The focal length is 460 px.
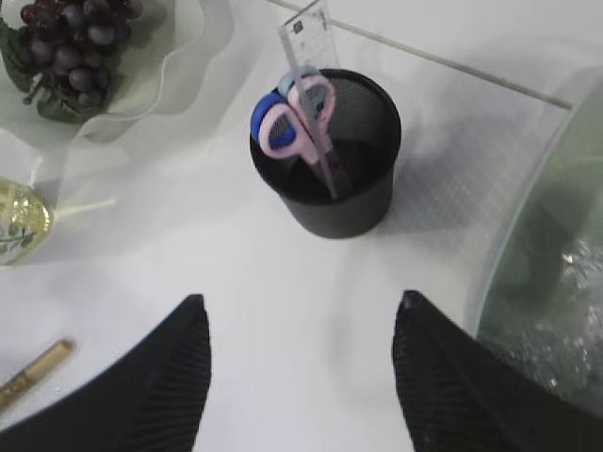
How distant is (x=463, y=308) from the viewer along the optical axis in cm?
31.2

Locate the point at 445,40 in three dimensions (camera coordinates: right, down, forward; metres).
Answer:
(0.112, -0.133, 0.368)

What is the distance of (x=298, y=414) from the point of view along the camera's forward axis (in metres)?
0.311

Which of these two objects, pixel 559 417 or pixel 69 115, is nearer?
pixel 559 417

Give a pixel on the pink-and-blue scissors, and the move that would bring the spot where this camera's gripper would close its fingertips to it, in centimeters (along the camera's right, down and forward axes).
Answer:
(284, 123), offset (-0.9, -7.1, 13.1)

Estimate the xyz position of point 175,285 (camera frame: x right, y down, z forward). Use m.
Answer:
(-0.096, 0.059, 0.350)

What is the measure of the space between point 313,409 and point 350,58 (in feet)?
0.874

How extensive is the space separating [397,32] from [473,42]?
60mm

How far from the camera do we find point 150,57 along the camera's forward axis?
410 millimetres

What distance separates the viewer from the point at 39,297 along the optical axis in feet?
1.202

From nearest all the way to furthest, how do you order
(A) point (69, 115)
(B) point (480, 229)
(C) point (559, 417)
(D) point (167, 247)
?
1. (C) point (559, 417)
2. (B) point (480, 229)
3. (D) point (167, 247)
4. (A) point (69, 115)

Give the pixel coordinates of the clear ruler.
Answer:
(311, 39)

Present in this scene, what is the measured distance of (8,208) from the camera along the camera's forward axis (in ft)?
1.117

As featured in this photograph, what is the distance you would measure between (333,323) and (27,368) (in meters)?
0.223

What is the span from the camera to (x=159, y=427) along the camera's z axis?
0.082m

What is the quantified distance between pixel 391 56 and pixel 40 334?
350mm

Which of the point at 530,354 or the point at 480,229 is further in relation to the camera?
the point at 480,229

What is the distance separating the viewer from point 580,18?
13.88 inches

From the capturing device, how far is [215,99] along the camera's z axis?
1.274 ft
